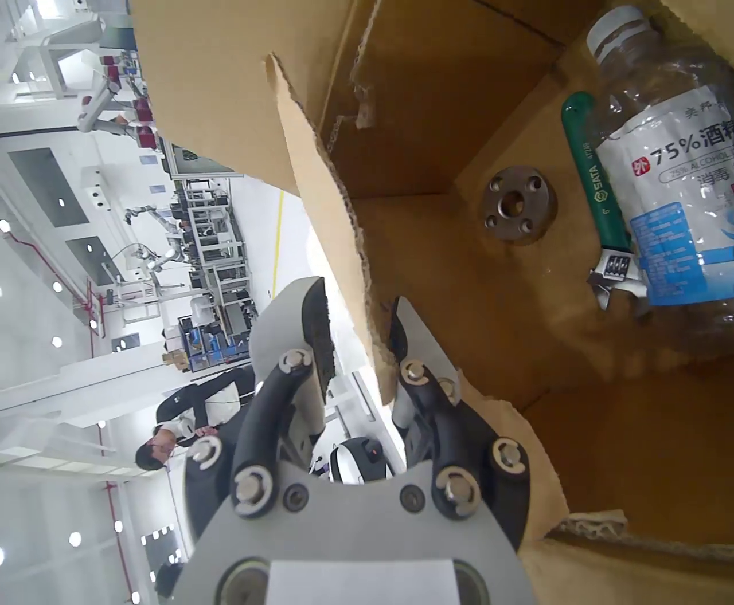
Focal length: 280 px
Q: The point at column 648, row 388 vs the point at column 94, row 299, which is nearer the lens?
A: point at column 648, row 388
Q: Find out if the point at column 156, row 397 is farther than 1300 cm from the camera
A: No
Q: How far from the camera would you say the point at column 77, row 456 is in centimeters? Number only.
A: 505
Q: In this image, is the point at column 272, row 154 over 40 cm away from the camera?
A: No
Q: Which one's nearer, the point at column 566, row 256 or the point at column 133, row 361?
A: point at column 566, row 256
Q: how far the point at column 566, row 256 from the point at column 77, row 456
(in centimeters) Number only.
A: 820
